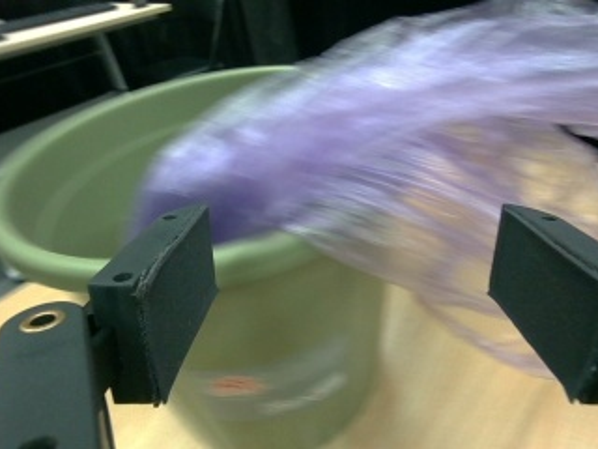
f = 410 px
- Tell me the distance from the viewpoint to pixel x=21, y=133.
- I'd say 69.8 in.
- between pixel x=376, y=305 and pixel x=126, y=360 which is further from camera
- The more distant is pixel x=376, y=305.
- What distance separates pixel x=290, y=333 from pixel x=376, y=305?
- Estimated: 2.7 in.
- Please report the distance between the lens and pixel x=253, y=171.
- Depth: 5.6 in.
